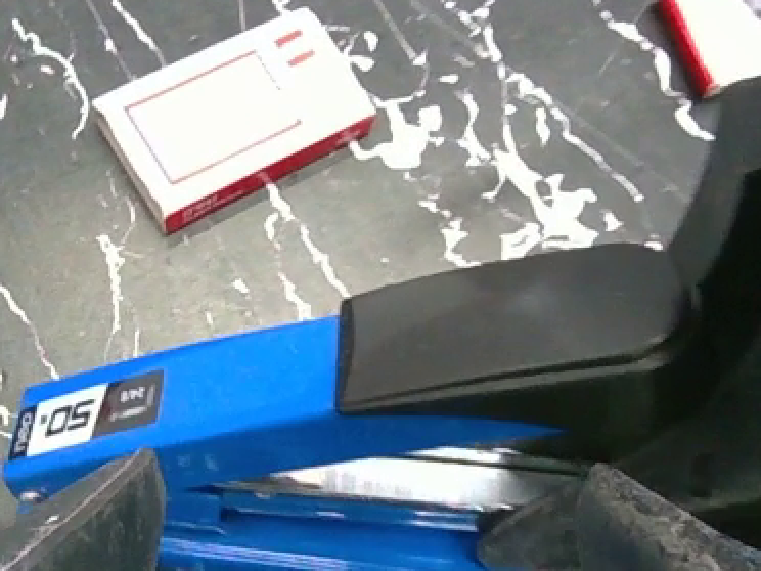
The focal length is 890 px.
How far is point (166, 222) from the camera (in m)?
0.24
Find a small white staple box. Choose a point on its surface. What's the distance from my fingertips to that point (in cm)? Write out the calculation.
Where the fingertips would meet: at (362, 480), depth: about 14.9 cm
Small white staple box: at (221, 121), depth: about 24.3 cm
Ahead = object depth - fingertip depth = 24.3 - 14.9 = 9.4 cm
Right of the fingertips: about -4.0 cm
Down from the fingertips: about -8.7 cm
Distance = sqrt(ahead^2 + right^2 + down^2) = sqrt(9.4^2 + (-4.0)^2 + (-8.7)^2) = 13.4 cm
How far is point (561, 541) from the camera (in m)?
0.19
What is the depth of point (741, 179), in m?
0.14
